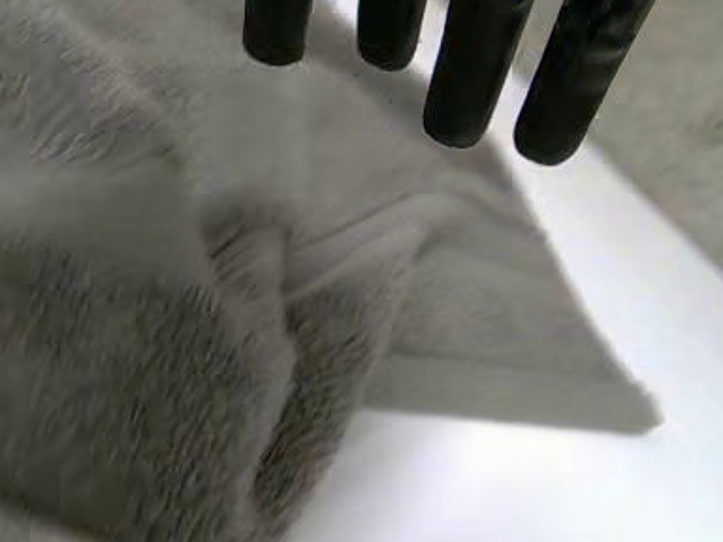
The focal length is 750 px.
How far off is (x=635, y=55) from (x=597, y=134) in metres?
0.067

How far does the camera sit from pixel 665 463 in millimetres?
329

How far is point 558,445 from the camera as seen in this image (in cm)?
28.8

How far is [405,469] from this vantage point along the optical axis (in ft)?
0.745

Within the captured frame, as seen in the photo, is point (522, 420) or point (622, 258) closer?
point (522, 420)

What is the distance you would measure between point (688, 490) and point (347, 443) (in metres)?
0.178

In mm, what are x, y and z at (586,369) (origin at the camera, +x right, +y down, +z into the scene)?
(100, 45, 350)

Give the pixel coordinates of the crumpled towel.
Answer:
(123, 379)

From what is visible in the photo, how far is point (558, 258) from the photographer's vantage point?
1.388 ft

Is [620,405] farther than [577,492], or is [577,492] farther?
[620,405]

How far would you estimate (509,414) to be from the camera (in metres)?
0.283

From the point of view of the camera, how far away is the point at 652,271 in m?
0.513

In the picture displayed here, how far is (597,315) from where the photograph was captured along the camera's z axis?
1.321 feet

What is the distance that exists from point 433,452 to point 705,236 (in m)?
0.461

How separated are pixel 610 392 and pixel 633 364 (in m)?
0.045

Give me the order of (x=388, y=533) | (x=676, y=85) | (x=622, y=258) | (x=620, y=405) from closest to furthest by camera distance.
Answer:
1. (x=388, y=533)
2. (x=620, y=405)
3. (x=622, y=258)
4. (x=676, y=85)

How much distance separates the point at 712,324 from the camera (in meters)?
0.510

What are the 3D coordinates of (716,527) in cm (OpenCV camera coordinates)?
(14.1, 10.3, 31.5)
